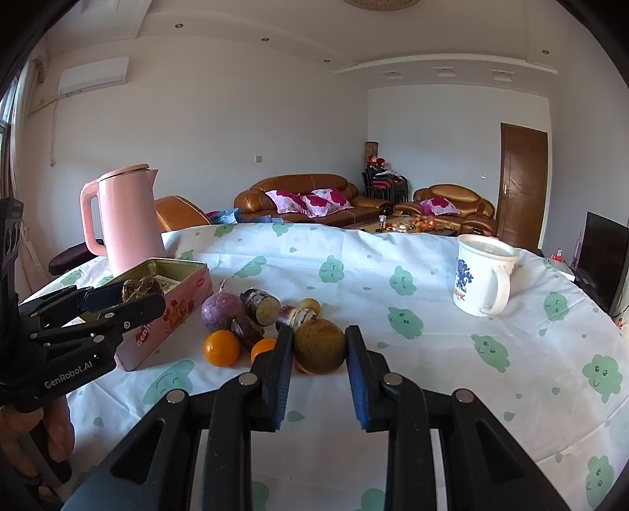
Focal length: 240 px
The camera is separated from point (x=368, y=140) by 421 cm.
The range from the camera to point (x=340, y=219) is 269 cm.
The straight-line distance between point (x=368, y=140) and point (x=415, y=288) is 473 cm.
